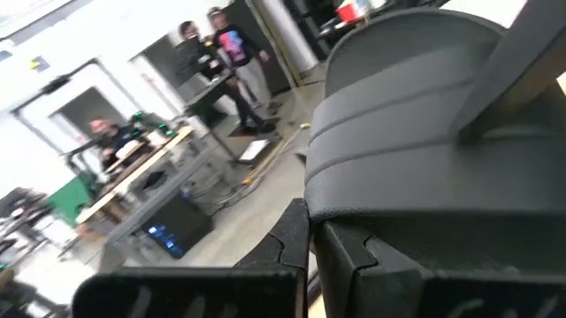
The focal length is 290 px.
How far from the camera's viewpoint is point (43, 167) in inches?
119.80

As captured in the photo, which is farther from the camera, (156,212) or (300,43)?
(300,43)

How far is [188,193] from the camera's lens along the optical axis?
276.5 cm

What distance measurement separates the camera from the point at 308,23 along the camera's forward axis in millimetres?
4876

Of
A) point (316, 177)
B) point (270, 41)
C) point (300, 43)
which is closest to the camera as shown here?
point (316, 177)

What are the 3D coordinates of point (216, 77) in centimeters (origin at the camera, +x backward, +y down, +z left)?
(-319.7, -94.8, 77.5)

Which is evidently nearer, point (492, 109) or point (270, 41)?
point (492, 109)

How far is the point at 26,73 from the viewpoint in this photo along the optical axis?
3013 mm

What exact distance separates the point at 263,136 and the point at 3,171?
8.907ft

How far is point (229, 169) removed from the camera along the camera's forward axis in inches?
126.03

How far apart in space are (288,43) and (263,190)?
10.550ft

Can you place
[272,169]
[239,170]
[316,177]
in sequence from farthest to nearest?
[239,170] → [272,169] → [316,177]

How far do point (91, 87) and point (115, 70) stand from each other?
0.38 meters

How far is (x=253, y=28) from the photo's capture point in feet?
14.26

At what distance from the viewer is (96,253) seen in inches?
154.43

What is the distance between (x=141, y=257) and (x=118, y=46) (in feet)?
8.15

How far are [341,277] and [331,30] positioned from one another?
8.951 ft

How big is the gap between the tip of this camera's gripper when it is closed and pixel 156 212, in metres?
2.73

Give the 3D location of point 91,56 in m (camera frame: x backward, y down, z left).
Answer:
(-3.282, -1.228, 2.247)

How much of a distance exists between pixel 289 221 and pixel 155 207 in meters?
2.79

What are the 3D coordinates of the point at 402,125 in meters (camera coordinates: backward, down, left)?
(-0.100, -0.013, -0.041)

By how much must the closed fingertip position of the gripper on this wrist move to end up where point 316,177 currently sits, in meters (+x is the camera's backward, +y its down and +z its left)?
(-0.002, -0.013, -0.002)

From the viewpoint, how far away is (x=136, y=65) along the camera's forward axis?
11.368ft

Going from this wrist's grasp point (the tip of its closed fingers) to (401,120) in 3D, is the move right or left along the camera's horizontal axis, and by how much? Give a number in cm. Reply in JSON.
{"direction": "right", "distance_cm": 3.1}

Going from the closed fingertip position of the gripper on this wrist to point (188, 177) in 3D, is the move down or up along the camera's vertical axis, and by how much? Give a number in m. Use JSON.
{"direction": "down", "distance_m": 0.129}

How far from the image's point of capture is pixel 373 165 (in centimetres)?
10.0

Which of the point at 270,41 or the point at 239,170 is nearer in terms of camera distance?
the point at 239,170
